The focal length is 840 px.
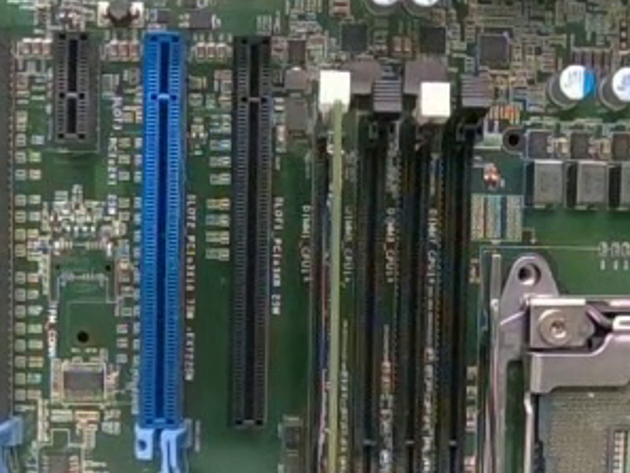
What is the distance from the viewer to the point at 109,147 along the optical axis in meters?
0.200

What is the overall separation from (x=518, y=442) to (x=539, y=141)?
0.073 meters

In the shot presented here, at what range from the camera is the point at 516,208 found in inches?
8.09

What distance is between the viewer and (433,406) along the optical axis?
0.658 feet

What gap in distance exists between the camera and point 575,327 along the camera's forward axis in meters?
0.200

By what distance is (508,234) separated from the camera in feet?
0.672

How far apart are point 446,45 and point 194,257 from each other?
79mm

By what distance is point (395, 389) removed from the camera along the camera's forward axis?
7.88 inches

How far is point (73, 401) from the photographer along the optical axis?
7.76 inches

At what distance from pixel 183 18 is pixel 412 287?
3.32 inches

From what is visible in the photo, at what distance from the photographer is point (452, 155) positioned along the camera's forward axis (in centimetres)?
20.1

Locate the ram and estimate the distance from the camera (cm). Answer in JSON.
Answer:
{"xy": [336, 317], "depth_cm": 19.6}

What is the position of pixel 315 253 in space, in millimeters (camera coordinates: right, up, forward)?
(0, -4, 202)

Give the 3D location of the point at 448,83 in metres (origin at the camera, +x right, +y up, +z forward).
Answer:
(0.032, 0.036, 0.204)

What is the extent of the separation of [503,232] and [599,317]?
0.100 ft
